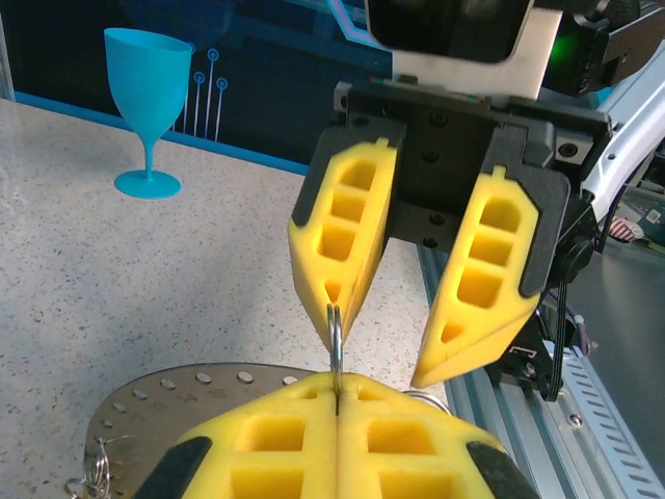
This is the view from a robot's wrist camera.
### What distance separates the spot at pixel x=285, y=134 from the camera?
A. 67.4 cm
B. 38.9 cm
A.

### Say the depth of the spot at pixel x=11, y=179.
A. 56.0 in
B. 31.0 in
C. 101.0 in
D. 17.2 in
D.

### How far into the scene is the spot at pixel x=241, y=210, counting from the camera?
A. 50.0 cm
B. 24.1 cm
A.

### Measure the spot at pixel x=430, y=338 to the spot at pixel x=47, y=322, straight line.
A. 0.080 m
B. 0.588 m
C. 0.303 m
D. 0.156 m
C.

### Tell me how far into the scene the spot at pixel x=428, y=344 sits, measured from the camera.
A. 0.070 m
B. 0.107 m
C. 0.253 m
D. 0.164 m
B.

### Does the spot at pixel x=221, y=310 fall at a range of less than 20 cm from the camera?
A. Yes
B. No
B.

